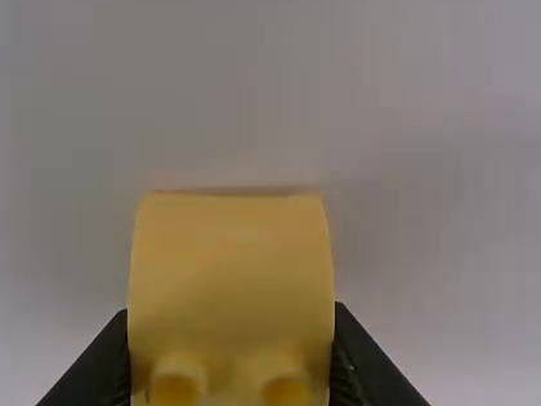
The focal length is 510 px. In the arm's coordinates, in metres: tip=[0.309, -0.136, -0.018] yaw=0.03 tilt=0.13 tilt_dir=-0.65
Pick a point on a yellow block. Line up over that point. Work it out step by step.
Yellow block: pixel (231, 277)
Spot straight below the gripper: (230, 335)
Offset right in the picture ≈ -0.001 m
Offset up in the picture ≈ 0.025 m
Picture right, in the arm's axes = (cos(yaw), sin(yaw)) = (cos(0.03), sin(0.03)) = (1.000, 0.030)
Picture up, in the arm's axes = (-sin(yaw), cos(yaw)) = (-0.030, 1.000)
Move = offset right * picture right + offset up * picture up = -0.001 * (1.000, 0.030) + 0.025 * (-0.030, 1.000) = (-0.002, 0.025) m
Target = tip + move = (0.309, -0.136) + (-0.002, 0.025) = (0.307, -0.111) m
Distance to move = sqrt((-0.002)^2 + 0.025^2) = 0.025 m
Lined up to begin with (within 0.02 m)? 0.025 >= 0.02, so no
